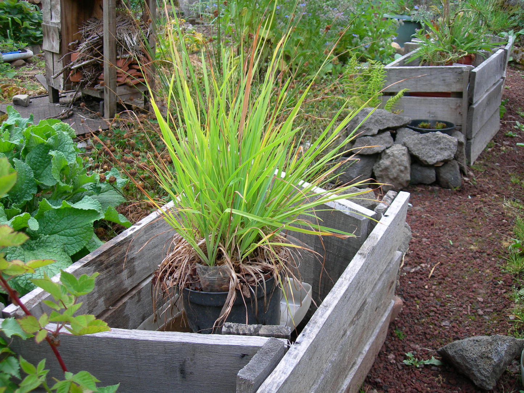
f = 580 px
**Question:** distance camera the black plastic plant pot at (216, 300)
**Answer:** 1.73 m

**Question:** How much does the black plastic plant pot at (216, 300) measure along its longest side?
**Answer:** 0.28 m

**Question:** Length of the grey rock at (375, 122) (longest side)?
**Answer:** 0.34 m

